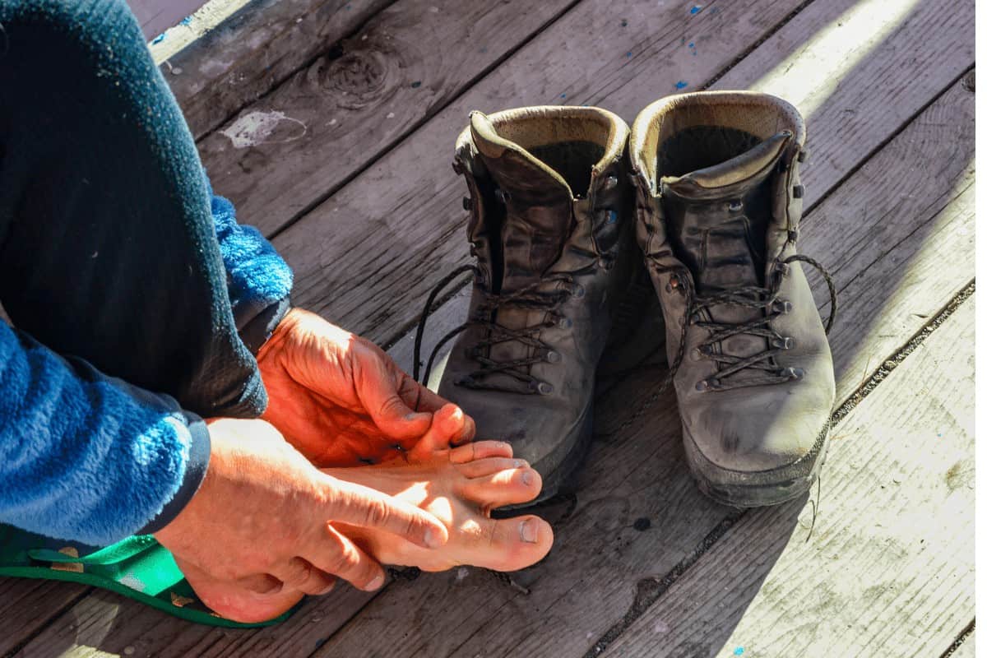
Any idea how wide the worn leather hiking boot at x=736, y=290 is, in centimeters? Approximately 12.1 centimetres
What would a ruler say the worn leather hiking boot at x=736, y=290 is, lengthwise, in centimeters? Approximately 30.0 centimetres
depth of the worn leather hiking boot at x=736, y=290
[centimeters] Approximately 101.2 centimetres
